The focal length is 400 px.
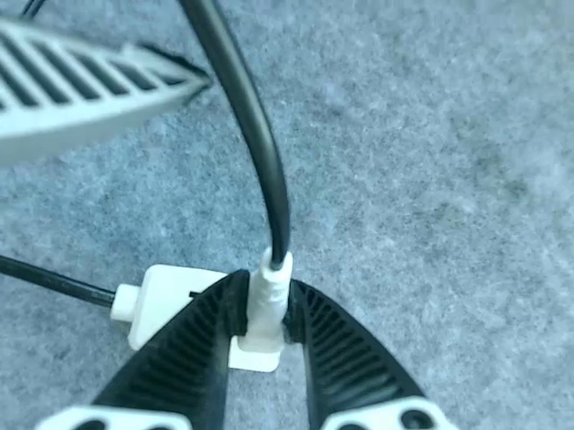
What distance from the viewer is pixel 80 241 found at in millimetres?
223

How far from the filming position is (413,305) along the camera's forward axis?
22.9 cm

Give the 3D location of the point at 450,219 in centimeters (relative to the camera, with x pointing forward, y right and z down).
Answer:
(23.3, 8.8, 0.2)

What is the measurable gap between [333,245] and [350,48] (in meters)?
0.129

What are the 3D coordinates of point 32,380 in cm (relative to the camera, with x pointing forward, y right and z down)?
(20.9, -13.7, 8.6)

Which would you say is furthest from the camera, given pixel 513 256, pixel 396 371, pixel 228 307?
pixel 513 256

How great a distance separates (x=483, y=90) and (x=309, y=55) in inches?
4.54

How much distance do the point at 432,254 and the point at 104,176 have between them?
7.40 inches

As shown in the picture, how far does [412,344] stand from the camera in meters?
0.227

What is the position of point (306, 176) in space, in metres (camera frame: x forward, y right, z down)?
(0.238, 0.005, -0.023)

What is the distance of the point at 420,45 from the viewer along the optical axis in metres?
0.265

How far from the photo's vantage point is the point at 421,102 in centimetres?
25.9

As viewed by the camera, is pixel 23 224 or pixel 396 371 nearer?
pixel 396 371

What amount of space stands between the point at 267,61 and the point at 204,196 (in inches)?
3.81

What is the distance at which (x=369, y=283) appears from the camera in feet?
0.753

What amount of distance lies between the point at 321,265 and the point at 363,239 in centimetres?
2.8

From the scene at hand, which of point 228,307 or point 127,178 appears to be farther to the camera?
point 127,178

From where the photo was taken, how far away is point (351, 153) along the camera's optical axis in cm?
24.5

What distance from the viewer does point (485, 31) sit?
0.890 feet

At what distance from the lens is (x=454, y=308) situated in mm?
228

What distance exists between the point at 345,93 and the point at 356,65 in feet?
0.068

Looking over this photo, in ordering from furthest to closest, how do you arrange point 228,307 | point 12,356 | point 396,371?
point 12,356
point 228,307
point 396,371
